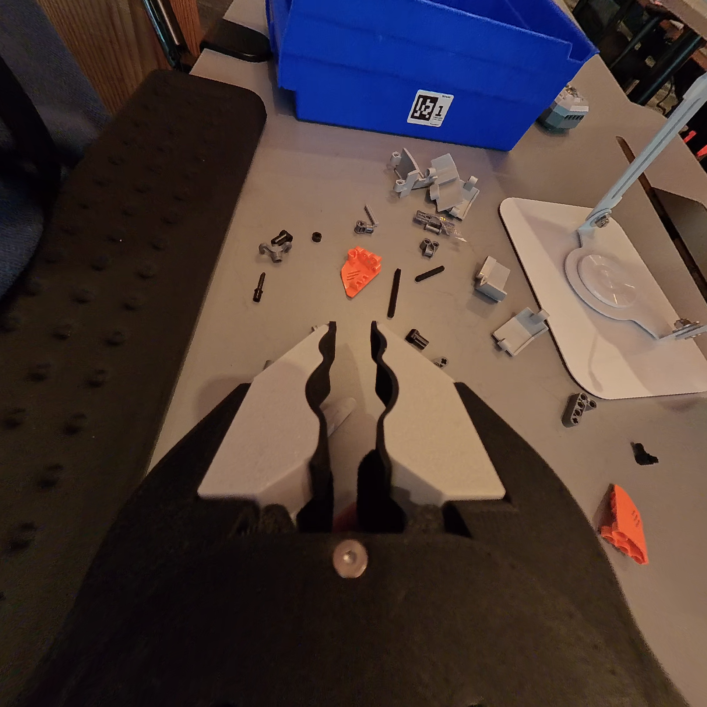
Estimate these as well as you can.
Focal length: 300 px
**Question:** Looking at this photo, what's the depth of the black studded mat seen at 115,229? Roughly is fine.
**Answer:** 18 cm

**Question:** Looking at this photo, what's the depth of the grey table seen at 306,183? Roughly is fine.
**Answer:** 26 cm

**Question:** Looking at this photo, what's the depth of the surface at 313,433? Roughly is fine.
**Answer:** 8 cm

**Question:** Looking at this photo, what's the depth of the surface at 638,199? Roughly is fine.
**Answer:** 40 cm

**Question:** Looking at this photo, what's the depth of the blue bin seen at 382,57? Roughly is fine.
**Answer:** 26 cm

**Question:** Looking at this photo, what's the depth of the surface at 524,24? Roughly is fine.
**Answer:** 34 cm

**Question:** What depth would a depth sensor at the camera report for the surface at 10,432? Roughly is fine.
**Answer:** 13 cm

